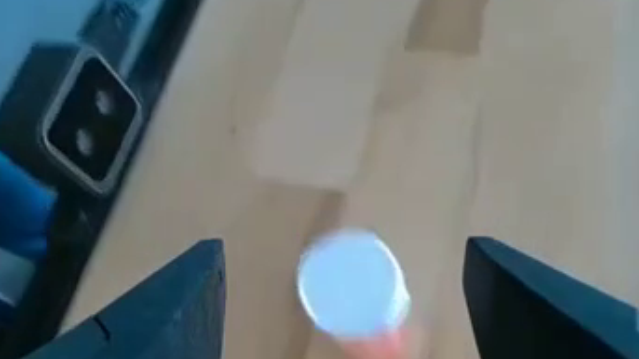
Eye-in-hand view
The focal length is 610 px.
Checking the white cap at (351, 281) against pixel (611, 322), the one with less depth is pixel (611, 322).
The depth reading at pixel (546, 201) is 22 centimetres.
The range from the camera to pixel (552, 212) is 22 centimetres.
